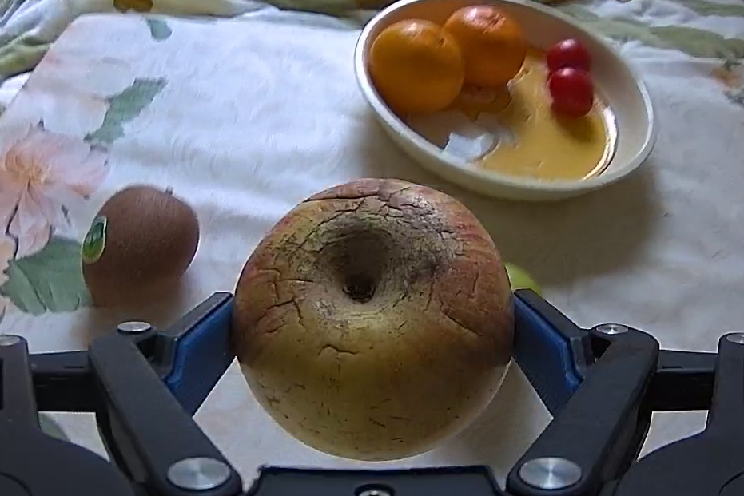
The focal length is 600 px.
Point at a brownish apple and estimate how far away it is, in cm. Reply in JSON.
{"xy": [372, 313], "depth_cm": 11.5}
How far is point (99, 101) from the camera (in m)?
0.355
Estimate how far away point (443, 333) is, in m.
0.112
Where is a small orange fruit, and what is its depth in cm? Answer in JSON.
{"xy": [415, 61], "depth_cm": 33.5}
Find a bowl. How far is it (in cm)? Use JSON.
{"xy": [544, 25], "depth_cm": 42.5}
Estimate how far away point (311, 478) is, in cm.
6.1
